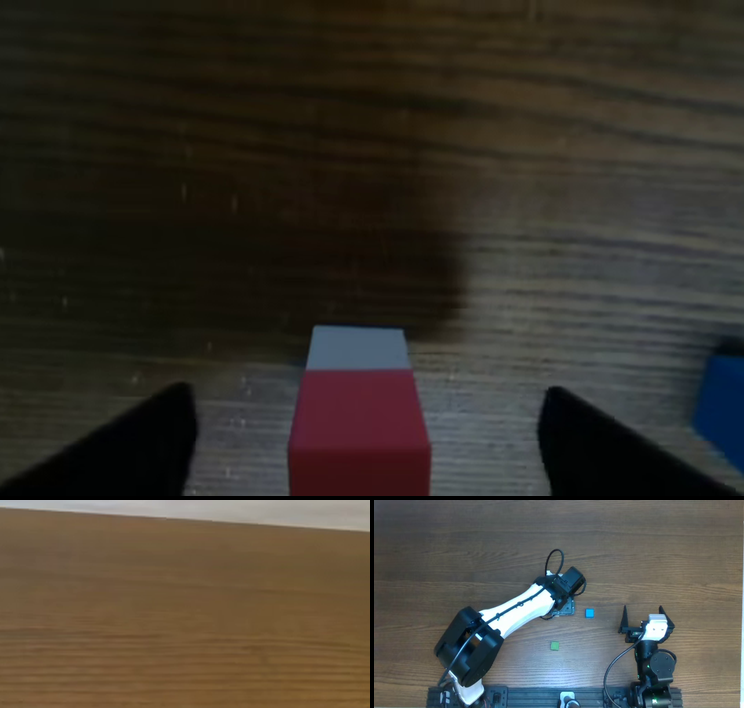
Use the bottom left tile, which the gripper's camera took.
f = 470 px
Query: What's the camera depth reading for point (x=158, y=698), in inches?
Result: 14.1
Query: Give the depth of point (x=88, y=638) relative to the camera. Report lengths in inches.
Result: 15.9
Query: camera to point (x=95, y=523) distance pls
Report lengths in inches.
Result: 23.6
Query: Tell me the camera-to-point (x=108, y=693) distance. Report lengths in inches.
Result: 14.0
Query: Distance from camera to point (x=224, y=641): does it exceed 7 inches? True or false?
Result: true
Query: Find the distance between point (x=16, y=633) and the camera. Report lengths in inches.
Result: 15.4
